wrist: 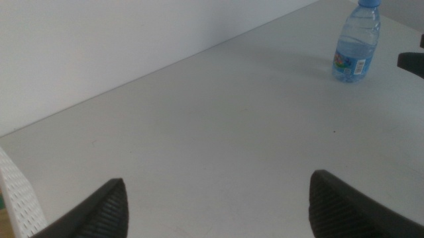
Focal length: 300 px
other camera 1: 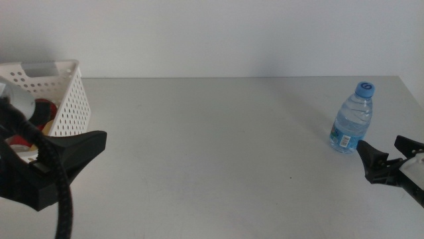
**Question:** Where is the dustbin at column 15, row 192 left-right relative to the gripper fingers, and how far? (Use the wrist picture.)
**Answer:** Left 0.244 metres

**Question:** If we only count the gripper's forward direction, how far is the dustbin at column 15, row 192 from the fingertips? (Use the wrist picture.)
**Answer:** Approximately 0.213 metres

